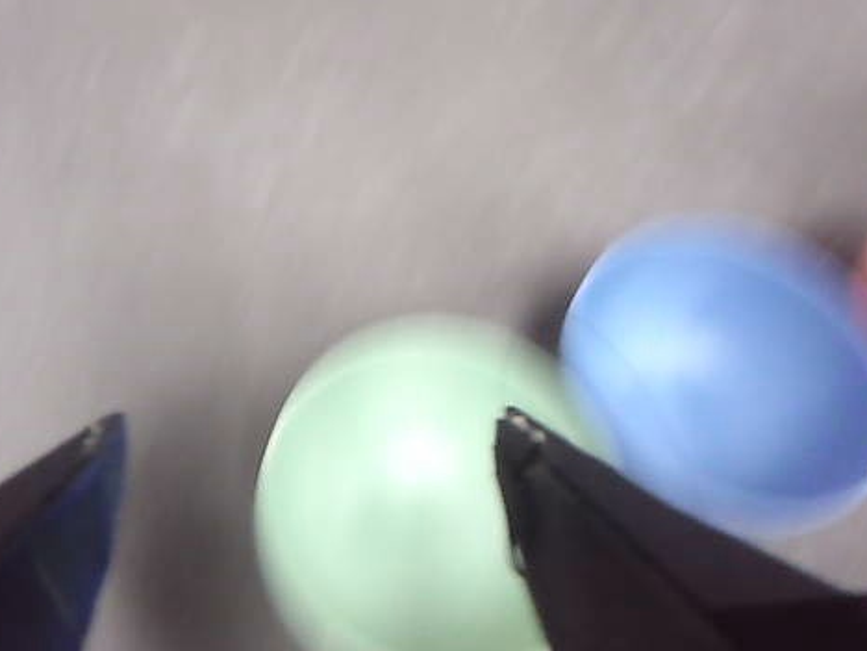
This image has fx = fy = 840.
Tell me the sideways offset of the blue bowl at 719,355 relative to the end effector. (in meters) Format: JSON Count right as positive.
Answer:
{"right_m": 0.223}
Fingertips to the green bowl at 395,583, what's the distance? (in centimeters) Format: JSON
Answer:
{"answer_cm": 29.5}
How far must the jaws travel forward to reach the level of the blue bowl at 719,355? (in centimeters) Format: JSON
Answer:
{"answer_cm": 30.1}
